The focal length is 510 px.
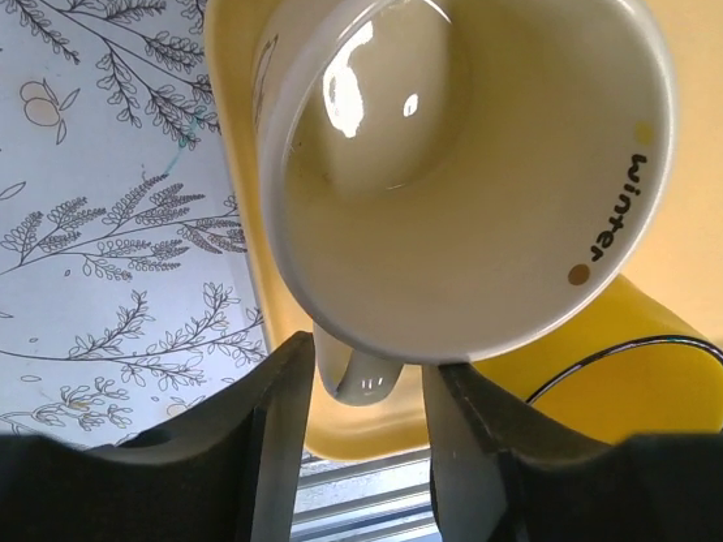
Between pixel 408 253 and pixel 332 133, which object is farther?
pixel 332 133

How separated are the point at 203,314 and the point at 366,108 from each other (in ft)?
0.344

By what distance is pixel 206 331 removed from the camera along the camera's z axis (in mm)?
210

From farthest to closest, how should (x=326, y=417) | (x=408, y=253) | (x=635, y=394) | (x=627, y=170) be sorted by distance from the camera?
1. (x=326, y=417)
2. (x=635, y=394)
3. (x=408, y=253)
4. (x=627, y=170)

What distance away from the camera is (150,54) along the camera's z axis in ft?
0.516

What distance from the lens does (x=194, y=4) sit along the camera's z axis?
0.153 metres

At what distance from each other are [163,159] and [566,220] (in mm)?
131

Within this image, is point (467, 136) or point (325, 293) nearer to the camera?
point (325, 293)

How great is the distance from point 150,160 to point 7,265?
0.065 m

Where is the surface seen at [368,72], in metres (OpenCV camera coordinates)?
(0.002, -0.061, 0.157)

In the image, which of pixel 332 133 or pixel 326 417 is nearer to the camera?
pixel 332 133

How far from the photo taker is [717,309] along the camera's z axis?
0.260m

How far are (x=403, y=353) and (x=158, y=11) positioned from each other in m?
0.125

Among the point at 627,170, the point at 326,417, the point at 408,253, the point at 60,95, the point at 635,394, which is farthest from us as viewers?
the point at 326,417

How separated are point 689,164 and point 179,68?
205 mm

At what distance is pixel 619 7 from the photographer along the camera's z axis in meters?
0.079

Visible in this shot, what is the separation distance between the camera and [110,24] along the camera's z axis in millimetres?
152

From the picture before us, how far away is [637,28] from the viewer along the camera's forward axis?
0.265ft

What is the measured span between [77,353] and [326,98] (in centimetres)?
14.1

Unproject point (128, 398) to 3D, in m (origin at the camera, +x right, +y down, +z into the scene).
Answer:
(-0.100, 0.055, 0.219)

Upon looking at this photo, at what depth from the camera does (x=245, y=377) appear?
0.106 m

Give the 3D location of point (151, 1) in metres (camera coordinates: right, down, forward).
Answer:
(-0.062, -0.079, 0.151)

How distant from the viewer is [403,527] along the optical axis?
0.305 meters
